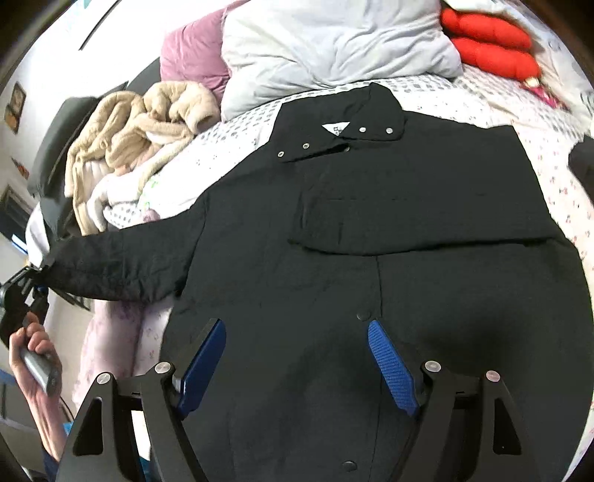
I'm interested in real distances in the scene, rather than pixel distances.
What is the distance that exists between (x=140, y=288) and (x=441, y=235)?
46.5 centimetres

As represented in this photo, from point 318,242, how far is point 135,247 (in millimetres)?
352

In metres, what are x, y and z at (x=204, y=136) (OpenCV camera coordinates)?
(-0.293, -0.378, 0.615)

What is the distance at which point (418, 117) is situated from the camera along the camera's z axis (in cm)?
30.1

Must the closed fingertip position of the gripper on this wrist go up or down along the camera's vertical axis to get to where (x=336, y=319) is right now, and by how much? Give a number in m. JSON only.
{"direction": "down", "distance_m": 0.032}

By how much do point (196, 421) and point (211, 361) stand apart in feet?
0.810

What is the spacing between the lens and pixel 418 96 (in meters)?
0.328

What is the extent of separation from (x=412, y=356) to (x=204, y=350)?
86 mm

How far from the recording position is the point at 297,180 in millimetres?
346

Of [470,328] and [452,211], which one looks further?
[452,211]

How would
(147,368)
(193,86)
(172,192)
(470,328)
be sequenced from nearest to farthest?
(470,328) → (147,368) → (172,192) → (193,86)

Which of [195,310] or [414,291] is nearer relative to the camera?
[414,291]

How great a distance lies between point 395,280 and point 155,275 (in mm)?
369

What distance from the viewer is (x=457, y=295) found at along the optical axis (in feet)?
0.617

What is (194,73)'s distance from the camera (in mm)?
622

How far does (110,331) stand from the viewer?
30.3 centimetres

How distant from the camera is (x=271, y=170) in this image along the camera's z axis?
373 millimetres

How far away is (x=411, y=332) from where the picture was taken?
193mm

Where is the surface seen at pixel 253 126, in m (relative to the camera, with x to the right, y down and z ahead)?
(-0.100, -0.298, 0.465)

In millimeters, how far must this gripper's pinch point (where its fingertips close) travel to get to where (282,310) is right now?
135

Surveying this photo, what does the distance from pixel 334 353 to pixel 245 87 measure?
0.702m

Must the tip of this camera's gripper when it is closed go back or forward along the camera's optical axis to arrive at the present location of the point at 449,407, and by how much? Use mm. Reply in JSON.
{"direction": "back", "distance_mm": 82}

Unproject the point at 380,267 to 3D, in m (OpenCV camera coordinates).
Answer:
(0.094, 0.015, 0.239)

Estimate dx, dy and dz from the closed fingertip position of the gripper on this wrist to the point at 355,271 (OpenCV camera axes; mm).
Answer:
(66, -16, 120)

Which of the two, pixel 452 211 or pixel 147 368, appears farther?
pixel 147 368

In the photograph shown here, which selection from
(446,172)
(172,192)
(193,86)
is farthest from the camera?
(193,86)

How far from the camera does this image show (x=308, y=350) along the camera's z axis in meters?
0.224
